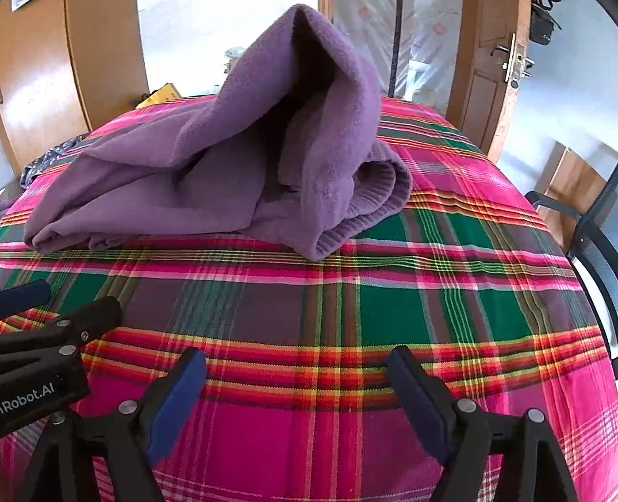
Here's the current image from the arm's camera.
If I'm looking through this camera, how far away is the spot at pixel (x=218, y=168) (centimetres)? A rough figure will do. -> 16
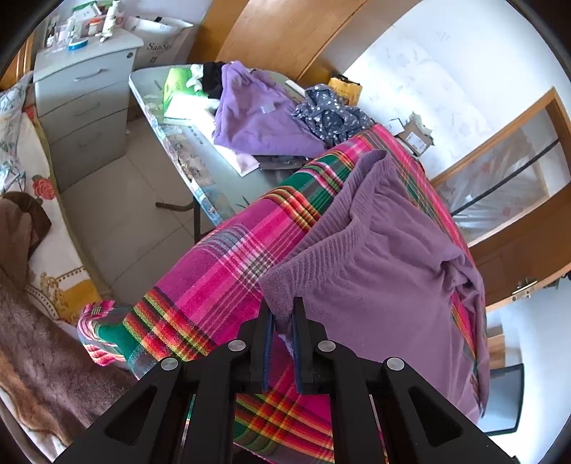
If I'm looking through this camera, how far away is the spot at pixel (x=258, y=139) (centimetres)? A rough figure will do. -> 34
